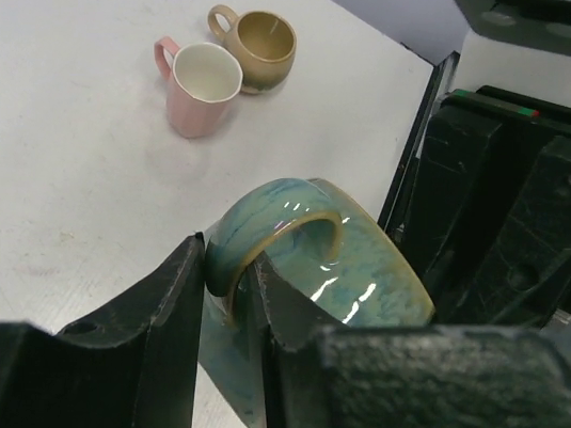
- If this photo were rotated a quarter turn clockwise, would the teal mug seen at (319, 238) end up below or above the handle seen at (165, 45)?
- Below
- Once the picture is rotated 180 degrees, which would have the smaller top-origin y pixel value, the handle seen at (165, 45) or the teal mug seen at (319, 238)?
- The teal mug
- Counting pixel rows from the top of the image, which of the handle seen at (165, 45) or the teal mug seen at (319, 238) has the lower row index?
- The handle
